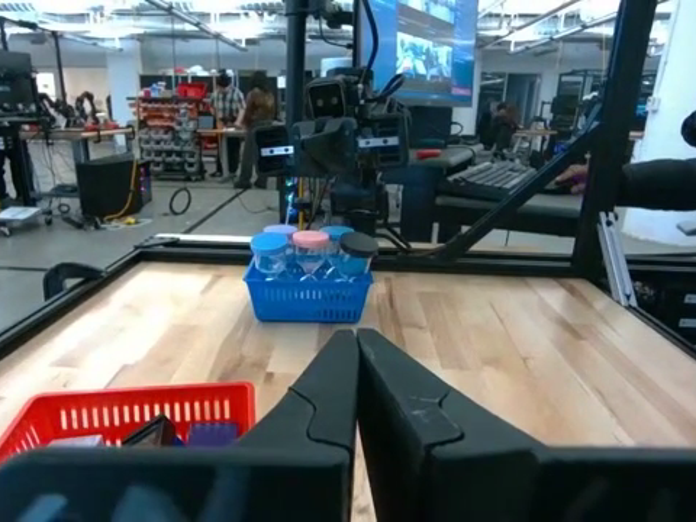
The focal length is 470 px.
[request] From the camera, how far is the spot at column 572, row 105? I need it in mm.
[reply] 4447 mm
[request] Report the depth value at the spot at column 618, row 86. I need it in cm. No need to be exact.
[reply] 68 cm
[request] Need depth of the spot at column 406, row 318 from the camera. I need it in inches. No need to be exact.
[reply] 23 in
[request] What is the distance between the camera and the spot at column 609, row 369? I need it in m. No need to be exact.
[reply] 0.49 m
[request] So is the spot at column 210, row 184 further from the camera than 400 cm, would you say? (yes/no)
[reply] yes
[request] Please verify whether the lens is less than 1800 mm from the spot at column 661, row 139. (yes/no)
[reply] no
